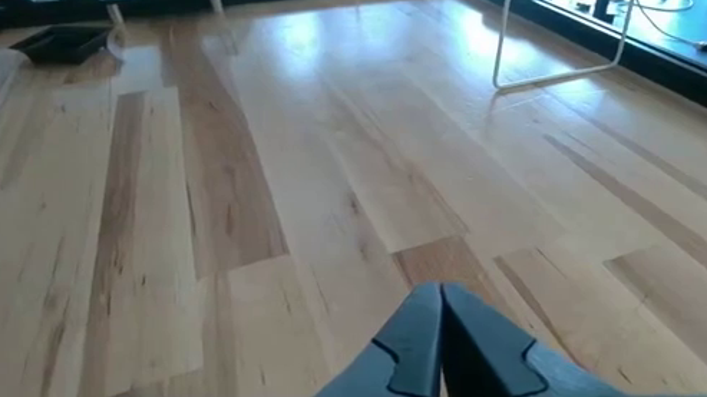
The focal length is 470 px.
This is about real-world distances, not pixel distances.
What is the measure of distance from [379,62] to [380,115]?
101mm

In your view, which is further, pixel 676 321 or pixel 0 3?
pixel 0 3

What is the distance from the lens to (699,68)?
338mm

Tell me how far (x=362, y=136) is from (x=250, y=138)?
75 millimetres

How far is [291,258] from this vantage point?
0.23 meters

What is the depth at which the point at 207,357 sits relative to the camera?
0.19m

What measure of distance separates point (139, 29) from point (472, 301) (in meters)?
0.53

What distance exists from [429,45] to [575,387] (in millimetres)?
434

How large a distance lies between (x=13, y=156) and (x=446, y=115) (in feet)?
0.93

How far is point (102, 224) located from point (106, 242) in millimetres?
17

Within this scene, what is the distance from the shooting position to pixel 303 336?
0.624ft

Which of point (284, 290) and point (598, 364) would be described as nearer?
point (598, 364)

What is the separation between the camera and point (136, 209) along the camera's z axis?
26.6 cm

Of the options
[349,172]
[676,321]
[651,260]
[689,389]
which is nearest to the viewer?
[689,389]

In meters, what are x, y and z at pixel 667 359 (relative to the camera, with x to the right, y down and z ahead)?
(0.122, 0.062, 0.167)

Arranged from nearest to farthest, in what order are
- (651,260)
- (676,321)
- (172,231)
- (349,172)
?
(676,321) < (651,260) < (172,231) < (349,172)

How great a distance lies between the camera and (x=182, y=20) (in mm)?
541

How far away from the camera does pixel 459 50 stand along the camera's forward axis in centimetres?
43.6

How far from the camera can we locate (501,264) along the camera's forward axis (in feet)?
0.70

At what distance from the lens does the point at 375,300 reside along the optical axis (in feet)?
0.67

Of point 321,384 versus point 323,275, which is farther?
point 323,275

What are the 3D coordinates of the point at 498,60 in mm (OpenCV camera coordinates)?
(119, -113, 379)

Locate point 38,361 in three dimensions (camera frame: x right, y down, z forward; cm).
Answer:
(-12.2, 6.4, 19.0)
